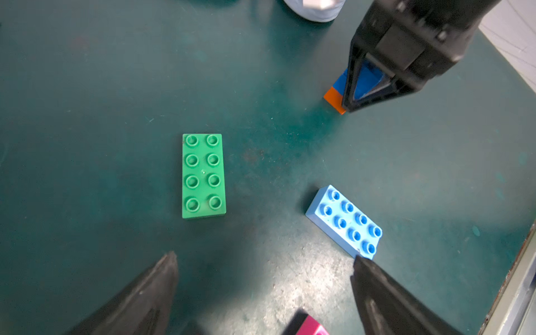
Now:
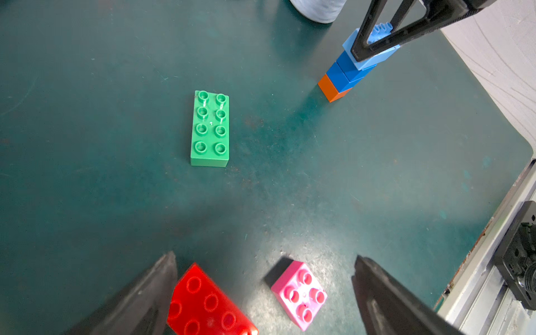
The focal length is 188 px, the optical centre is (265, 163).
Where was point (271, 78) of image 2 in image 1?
[269, 99]
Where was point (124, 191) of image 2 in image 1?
[114, 263]
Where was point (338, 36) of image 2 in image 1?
[341, 37]
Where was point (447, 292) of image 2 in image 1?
[486, 323]
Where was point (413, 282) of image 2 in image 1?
[446, 319]
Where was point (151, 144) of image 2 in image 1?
[139, 201]
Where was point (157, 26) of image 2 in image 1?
[137, 58]
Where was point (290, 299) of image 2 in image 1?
out of view
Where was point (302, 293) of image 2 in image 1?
out of view
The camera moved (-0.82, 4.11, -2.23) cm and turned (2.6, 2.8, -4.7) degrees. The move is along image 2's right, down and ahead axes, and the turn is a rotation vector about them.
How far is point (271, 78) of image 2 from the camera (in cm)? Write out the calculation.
In image 1: (269, 99)
Lens distortion: small, but non-square pixels can throw off triangulation
Estimated depth ~ 23.1 cm
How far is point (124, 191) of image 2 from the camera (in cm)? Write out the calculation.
In image 1: (114, 263)
Lens distortion: small, but non-square pixels can throw off triangulation
Estimated depth ~ 14.4 cm
